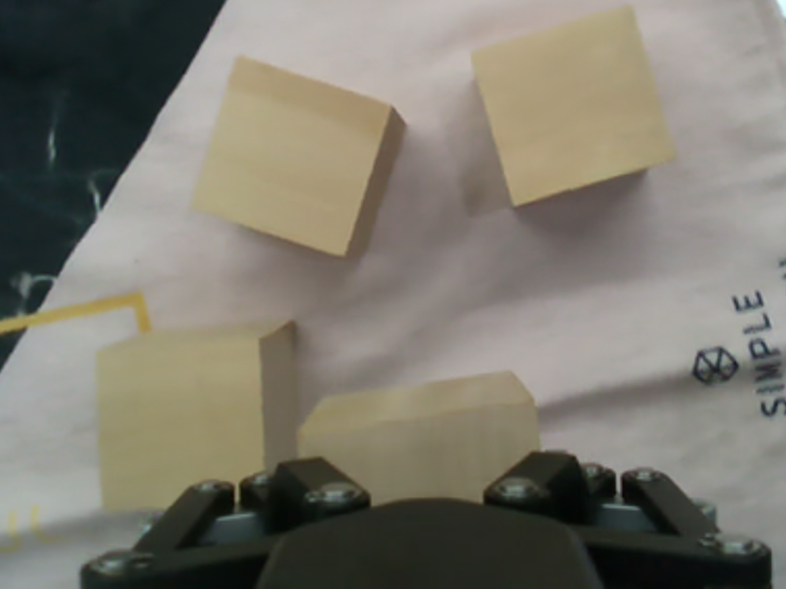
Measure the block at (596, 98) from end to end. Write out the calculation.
Real size ≈ 5.9 cm
Edge pixels: (493, 129), (654, 82)
Size in the image = √((654 - 493)² + (129 - 82)²) = 168 px
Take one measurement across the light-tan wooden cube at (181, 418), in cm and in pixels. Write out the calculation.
Real size ≈ 7.5 cm
Edge pixels: (97, 423), (296, 413)
Size in the image = √((296 - 97)² + (423 - 413)²) = 199 px
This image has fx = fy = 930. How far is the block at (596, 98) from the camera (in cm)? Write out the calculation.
Depth = focal length × real size / size in the image = 930 × 5.9 / 168 = 32.7 cm
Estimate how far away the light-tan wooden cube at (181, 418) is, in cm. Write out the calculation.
Depth = focal length × real size / size in the image = 930 × 7.5 / 199 = 35.1 cm
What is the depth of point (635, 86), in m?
0.33
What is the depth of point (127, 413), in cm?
34.0
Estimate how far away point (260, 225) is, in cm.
33.9
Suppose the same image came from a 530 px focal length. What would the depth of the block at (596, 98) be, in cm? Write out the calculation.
Depth = focal length × real size / size in the image = 530 × 5.9 / 168 = 18.6 cm
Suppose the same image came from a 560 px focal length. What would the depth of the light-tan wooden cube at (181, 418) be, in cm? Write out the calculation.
Depth = focal length × real size / size in the image = 560 × 7.5 / 199 = 21.1 cm
